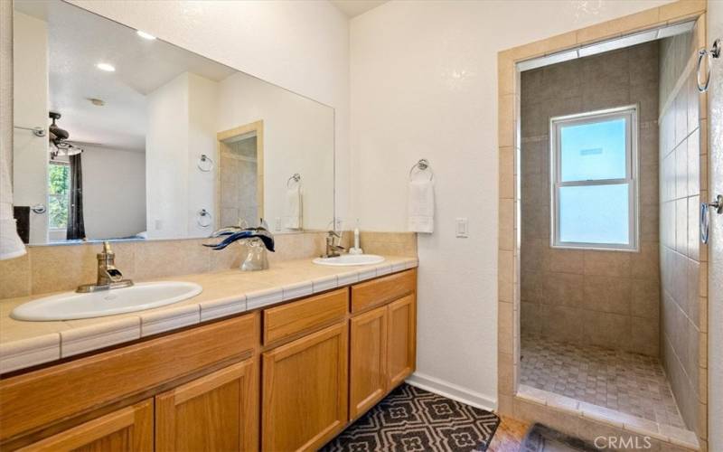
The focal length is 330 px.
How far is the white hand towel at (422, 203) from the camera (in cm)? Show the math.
Edge pixels: (421, 179), (421, 233)
Real size ≈ 35.4 cm
Size in pixels = 233 - 179 = 54 px
Depth = focal length * real size / size in pixels = 330 * 35.4 / 54 = 216.3 cm
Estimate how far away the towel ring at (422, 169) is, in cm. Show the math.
Edge pixels: (409, 173), (433, 173)
Real size ≈ 16.3 cm
Size in pixels = 433 - 409 = 24 px
Depth = focal length * real size / size in pixels = 330 * 16.3 / 24 = 224.1 cm
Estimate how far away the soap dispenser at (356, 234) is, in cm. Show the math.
Edge pixels: (356, 219), (356, 254)
Real size ≈ 25.8 cm
Size in pixels = 254 - 219 = 35 px
Depth = focal length * real size / size in pixels = 330 * 25.8 / 35 = 243.3 cm
